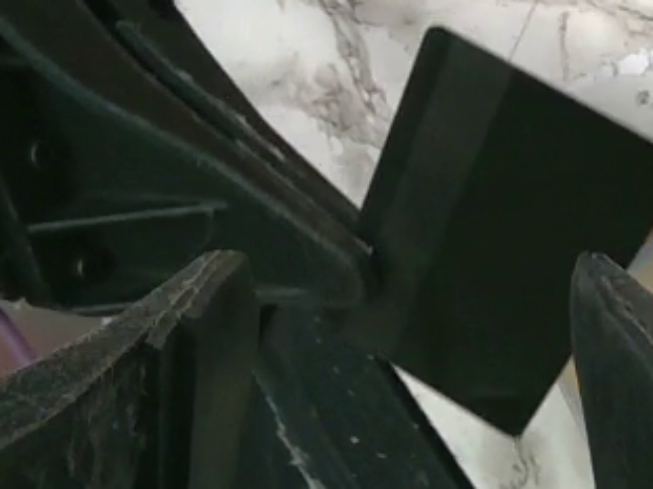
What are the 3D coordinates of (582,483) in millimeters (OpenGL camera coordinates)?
(82, -76, -288)

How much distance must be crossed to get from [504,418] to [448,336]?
23mm

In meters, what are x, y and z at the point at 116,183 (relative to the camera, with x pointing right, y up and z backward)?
(-0.047, 0.014, -0.215)

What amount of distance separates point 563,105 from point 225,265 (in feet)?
0.216

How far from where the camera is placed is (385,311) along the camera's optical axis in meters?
0.202

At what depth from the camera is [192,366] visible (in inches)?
4.53

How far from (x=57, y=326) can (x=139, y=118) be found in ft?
1.643

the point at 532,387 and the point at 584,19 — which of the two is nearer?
the point at 532,387

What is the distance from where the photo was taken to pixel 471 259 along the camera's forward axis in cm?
18.4

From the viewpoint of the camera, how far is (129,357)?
3.99 inches

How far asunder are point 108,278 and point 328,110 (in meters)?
0.221

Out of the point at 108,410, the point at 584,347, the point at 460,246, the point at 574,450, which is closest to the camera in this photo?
the point at 108,410

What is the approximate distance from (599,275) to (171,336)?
2.30 inches

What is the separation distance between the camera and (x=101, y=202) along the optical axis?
0.217 meters

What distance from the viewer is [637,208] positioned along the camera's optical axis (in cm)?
16.1

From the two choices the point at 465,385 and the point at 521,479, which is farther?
the point at 521,479

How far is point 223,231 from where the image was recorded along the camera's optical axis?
0.208m

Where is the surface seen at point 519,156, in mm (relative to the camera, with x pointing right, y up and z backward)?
(36, 16, -167)

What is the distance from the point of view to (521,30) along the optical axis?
0.330 meters

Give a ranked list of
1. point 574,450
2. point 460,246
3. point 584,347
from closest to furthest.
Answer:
point 584,347 < point 460,246 < point 574,450

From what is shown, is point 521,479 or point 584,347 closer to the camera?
point 584,347

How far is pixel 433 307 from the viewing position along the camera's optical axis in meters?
0.194

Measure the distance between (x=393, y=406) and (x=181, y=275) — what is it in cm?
24.6
